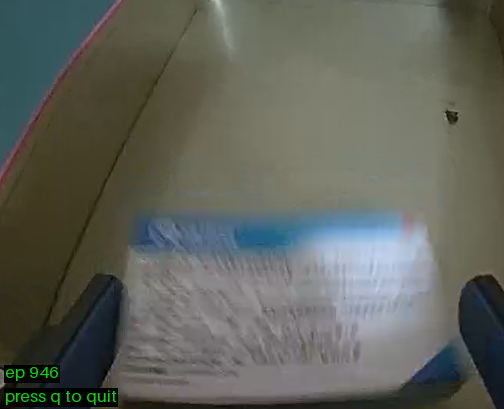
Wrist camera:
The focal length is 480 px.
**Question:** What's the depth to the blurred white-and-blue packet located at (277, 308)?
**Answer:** Close to 106 mm.

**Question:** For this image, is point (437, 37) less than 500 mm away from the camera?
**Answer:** Yes

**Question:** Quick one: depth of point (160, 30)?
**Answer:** Somewhere near 225 mm.

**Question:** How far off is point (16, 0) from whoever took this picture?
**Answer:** It's roughly 337 mm from the lens.

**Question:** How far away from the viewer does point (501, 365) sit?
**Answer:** That's 84 mm.

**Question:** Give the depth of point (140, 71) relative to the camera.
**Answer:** The depth is 214 mm.

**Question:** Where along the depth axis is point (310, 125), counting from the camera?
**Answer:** Somewhere near 204 mm.

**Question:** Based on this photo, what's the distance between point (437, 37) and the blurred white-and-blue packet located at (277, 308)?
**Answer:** Looks like 186 mm.

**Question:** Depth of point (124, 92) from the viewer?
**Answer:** I'd say 203 mm.

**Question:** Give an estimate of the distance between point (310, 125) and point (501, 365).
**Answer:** I get 141 mm.

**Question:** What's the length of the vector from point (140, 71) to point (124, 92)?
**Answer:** It's about 17 mm.

